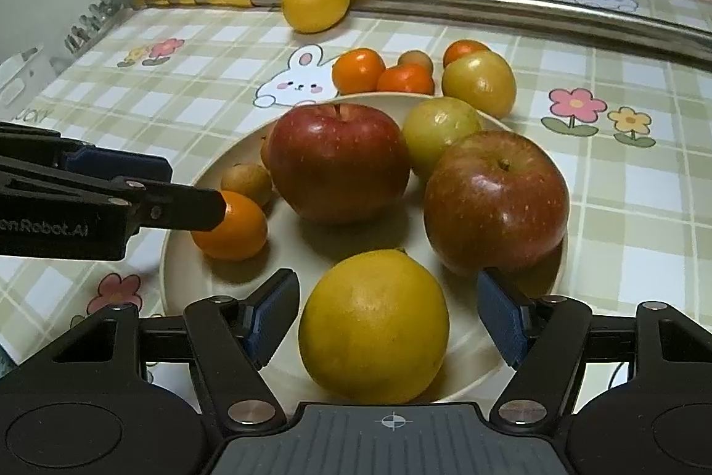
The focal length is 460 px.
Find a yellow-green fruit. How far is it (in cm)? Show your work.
Location: (479, 78)
Edge pixels: (449, 64), (515, 94)
Size in the image = √((515 - 449)² + (94 - 64)²) = 72 px
Physical size ≈ 4.5 cm
Depth = focal length × physical size / size in the image = 460 × 4.5 / 72 = 28.8 cm
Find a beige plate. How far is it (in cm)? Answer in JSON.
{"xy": [308, 248], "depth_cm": 23.4}
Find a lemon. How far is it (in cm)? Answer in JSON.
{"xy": [315, 0], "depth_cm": 38.8}
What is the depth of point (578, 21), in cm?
34.9
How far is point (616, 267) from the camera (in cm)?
20.6
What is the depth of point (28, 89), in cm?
96.5
